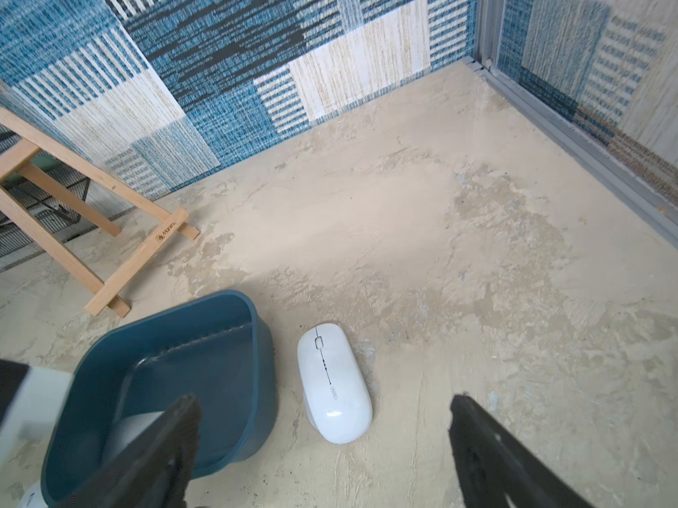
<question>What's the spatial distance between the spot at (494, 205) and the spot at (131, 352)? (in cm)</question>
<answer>It's about 50.1 cm.</answer>
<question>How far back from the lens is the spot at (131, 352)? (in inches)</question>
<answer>Looks like 14.5 in.</answer>
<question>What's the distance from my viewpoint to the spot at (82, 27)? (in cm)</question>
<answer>About 40.7 cm from the camera.</answer>
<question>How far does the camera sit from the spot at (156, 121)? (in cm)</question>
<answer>52.2 cm, roughly.</answer>
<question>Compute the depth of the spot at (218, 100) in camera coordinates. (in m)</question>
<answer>That's 0.523 m.</answer>
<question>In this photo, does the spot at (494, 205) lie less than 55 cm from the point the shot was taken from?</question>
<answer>yes</answer>
